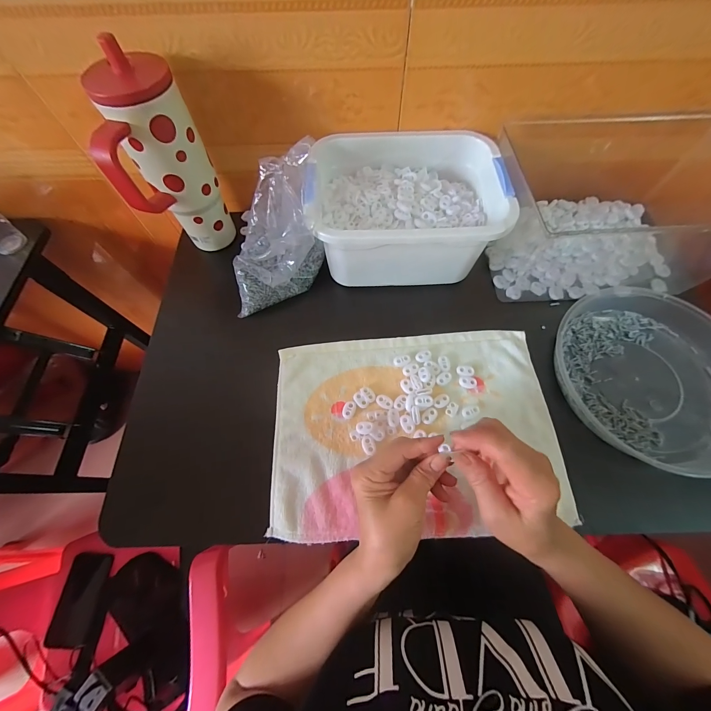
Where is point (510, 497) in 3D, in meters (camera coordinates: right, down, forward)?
(0.126, 0.115, 0.244)

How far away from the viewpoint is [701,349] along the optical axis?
1.325 feet

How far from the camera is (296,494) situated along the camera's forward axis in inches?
13.17

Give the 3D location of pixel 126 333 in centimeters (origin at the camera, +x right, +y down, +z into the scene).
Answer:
(-56.1, -5.3, 73.3)

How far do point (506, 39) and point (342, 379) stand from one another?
43.2 cm

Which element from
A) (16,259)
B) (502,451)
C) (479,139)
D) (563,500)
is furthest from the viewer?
(16,259)

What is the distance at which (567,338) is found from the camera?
40.8 cm

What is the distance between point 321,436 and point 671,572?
695mm

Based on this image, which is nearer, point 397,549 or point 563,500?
point 397,549

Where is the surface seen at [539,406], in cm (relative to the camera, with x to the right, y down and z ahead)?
(23.0, 6.4, 37.5)

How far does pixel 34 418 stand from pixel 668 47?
5.336ft

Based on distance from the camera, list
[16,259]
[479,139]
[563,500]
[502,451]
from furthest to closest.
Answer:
1. [16,259]
2. [479,139]
3. [563,500]
4. [502,451]

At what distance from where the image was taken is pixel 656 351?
40.6cm

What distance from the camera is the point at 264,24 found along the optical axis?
0.321 meters

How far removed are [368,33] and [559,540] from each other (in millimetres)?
534

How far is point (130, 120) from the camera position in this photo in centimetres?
31.1

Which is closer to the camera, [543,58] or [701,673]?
[701,673]

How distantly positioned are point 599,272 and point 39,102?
801 millimetres

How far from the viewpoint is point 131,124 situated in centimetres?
31.3

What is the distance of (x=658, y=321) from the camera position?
0.425 metres

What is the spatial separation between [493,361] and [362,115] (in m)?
0.370

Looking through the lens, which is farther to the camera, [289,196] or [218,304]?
[218,304]

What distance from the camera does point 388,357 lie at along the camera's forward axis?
404mm
